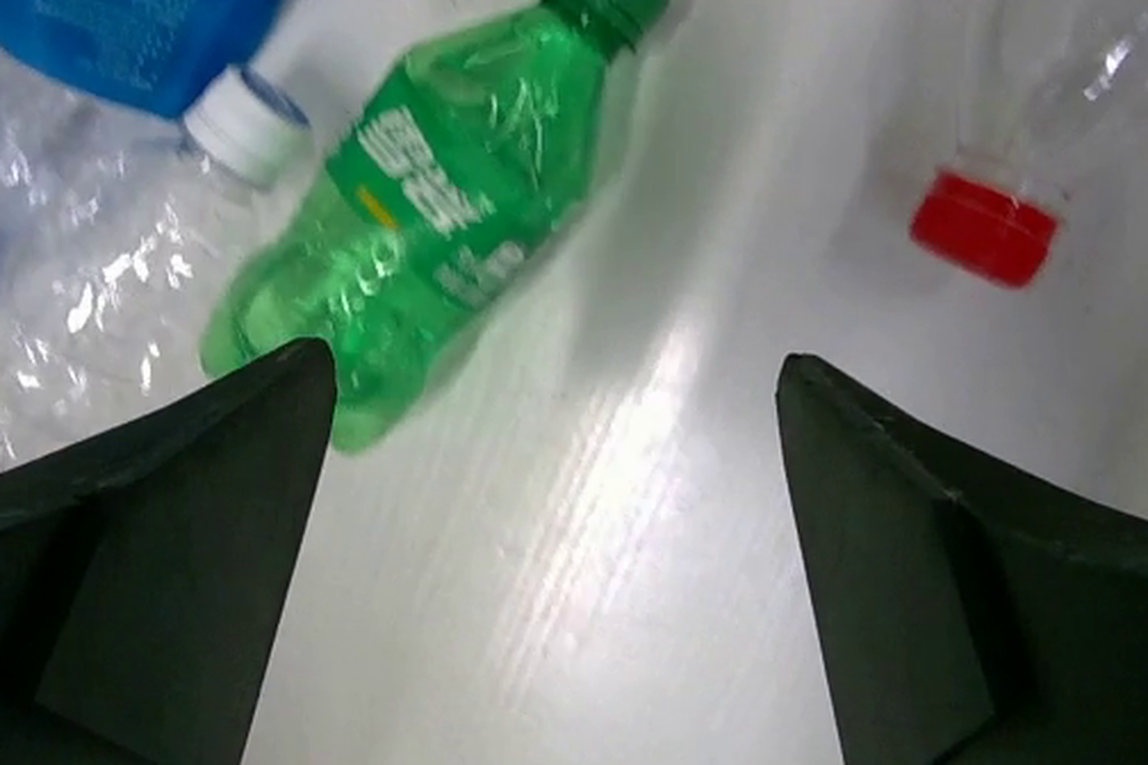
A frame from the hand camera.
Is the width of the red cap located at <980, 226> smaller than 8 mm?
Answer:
No
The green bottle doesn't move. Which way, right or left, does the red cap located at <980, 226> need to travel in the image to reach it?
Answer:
left
